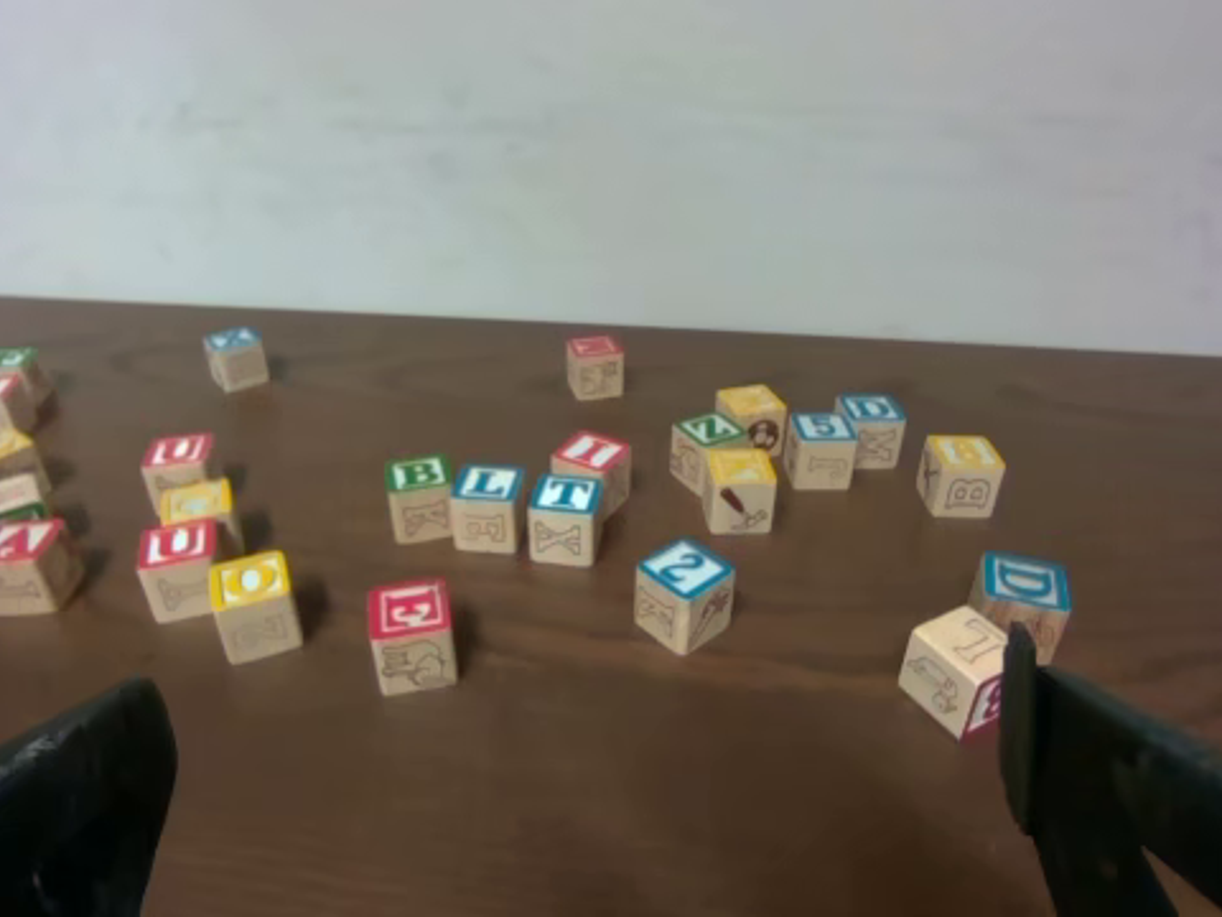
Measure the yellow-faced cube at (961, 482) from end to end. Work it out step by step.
Real size ≈ 3.9 cm
Endpoints: (961, 436), (961, 515)
Size in pixels = 515 - 436 = 79 px
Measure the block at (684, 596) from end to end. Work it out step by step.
Real size ≈ 4.5 cm
Endpoints: (680, 653), (689, 541)
Size in pixels = √((689 - 680)² + (653 - 541)²) = 112 px
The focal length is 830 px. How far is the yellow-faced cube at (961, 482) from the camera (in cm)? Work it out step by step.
Depth = focal length · real size / size in pixels = 830 · 3.9 / 79 = 41.0 cm
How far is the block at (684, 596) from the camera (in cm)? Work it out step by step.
Depth = focal length · real size / size in pixels = 830 · 4.5 / 112 = 33.3 cm
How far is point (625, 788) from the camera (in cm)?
28.1
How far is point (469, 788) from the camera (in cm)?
28.2
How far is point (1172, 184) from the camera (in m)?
0.523
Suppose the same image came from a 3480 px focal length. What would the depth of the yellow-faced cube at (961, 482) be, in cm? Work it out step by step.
Depth = focal length · real size / size in pixels = 3480 · 3.9 / 79 = 171.8 cm
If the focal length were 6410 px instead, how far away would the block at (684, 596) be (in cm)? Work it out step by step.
Depth = focal length · real size / size in pixels = 6410 · 4.5 / 112 = 257.5 cm
